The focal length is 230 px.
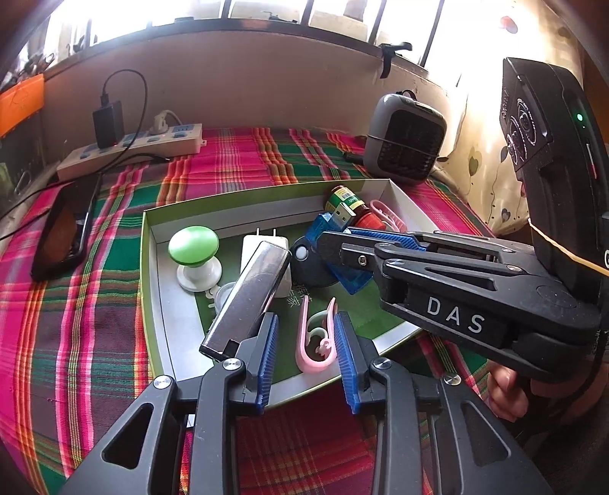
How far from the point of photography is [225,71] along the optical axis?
28.8cm

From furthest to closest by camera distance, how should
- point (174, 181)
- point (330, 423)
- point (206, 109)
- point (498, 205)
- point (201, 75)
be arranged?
point (498, 205) > point (206, 109) > point (201, 75) > point (174, 181) > point (330, 423)

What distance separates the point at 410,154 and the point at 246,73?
0.30 m

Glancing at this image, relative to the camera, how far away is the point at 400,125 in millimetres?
264

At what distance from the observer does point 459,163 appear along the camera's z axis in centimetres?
46.6

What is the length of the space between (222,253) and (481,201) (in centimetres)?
58.0

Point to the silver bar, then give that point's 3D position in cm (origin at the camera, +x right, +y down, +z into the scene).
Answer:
[247,293], at (-3.0, 1.8, 12.1)

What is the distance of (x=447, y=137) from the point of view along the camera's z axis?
447 mm

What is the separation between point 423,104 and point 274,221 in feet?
0.91

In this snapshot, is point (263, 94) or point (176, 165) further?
point (263, 94)

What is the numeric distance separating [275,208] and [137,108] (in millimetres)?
359

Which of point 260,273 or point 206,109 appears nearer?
point 260,273

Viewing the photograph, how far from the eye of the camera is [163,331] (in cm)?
12.0

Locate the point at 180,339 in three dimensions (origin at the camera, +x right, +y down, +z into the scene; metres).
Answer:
(-0.074, 0.049, 0.121)

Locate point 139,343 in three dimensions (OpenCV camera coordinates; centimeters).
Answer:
(-10.3, 5.3, 11.4)

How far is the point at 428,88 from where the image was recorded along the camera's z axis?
381 mm

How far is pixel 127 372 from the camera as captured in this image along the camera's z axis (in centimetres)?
9.9

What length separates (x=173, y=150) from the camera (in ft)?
0.87
